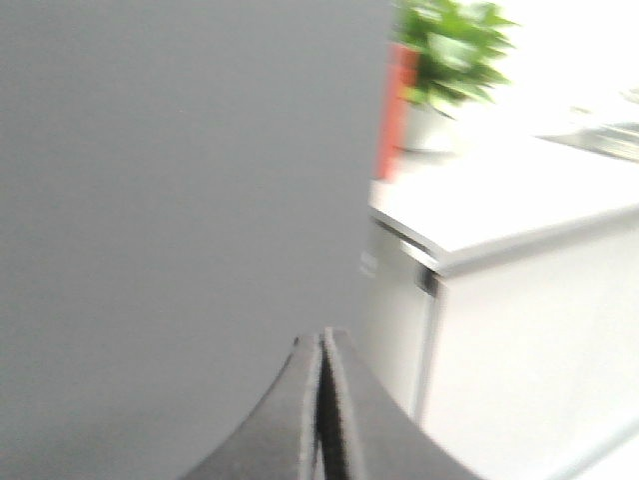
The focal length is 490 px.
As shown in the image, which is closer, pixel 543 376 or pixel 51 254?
pixel 51 254

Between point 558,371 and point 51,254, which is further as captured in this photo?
point 558,371

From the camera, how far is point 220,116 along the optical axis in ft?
1.249

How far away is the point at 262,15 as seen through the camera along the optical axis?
0.372 meters

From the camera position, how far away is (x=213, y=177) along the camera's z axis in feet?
1.293

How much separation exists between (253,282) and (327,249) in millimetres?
84

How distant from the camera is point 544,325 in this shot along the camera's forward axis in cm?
99.9

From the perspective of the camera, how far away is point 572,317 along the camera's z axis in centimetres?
104.7

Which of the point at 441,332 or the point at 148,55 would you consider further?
the point at 441,332

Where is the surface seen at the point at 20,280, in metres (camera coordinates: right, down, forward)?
(-0.207, 0.035, 0.336)

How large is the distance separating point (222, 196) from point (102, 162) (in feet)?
0.311

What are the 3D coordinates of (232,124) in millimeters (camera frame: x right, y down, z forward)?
(-72, -83, 388)

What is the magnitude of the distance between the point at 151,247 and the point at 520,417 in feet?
3.084

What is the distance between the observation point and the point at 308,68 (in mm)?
409

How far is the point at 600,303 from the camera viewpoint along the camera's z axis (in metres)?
1.087

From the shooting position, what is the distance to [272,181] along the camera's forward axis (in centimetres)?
42.4

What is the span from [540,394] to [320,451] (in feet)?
3.652
